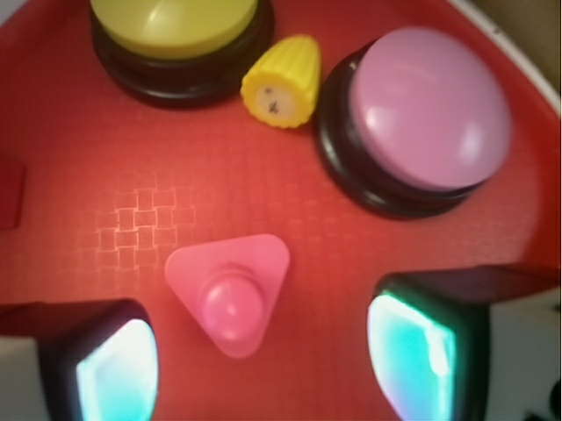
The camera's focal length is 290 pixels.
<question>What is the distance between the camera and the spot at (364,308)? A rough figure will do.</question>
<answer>~13 cm</answer>
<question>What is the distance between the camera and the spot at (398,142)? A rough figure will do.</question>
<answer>~11 cm</answer>
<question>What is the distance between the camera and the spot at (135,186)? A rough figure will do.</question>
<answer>~13 cm</answer>
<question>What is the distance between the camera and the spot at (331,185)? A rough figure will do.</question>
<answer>~14 cm</answer>
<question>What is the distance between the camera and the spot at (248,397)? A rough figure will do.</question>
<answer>~12 cm</answer>
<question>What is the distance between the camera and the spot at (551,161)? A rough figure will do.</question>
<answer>~15 cm</answer>
